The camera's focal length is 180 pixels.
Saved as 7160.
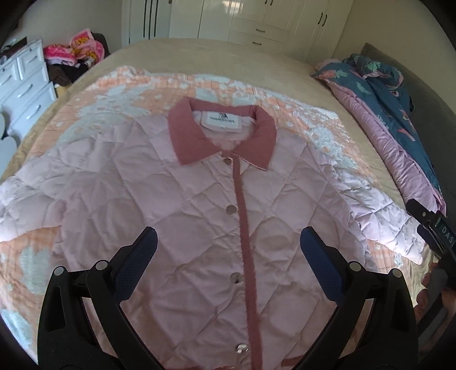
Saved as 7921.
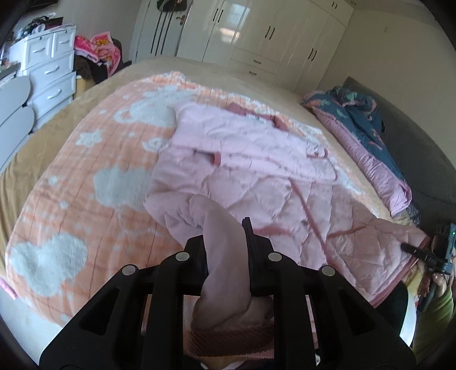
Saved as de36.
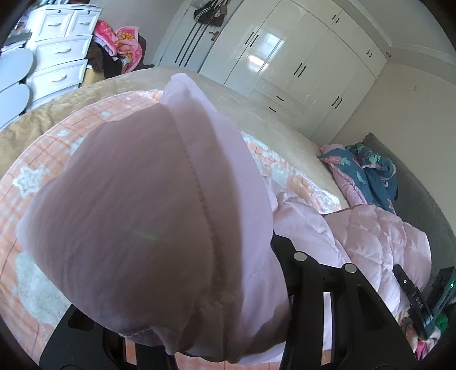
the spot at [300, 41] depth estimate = 1706 millimetres.
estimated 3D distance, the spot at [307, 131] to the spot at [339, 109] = 692 millimetres.
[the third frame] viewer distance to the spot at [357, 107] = 2153 millimetres.
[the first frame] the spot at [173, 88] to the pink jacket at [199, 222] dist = 426 millimetres.
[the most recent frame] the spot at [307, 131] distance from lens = 2571 millimetres.
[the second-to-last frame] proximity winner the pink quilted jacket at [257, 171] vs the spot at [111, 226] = The spot at [111, 226].
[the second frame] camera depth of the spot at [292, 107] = 1148 millimetres.
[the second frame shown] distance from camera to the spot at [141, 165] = 306 millimetres.
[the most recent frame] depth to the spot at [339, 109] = 2249 millimetres.
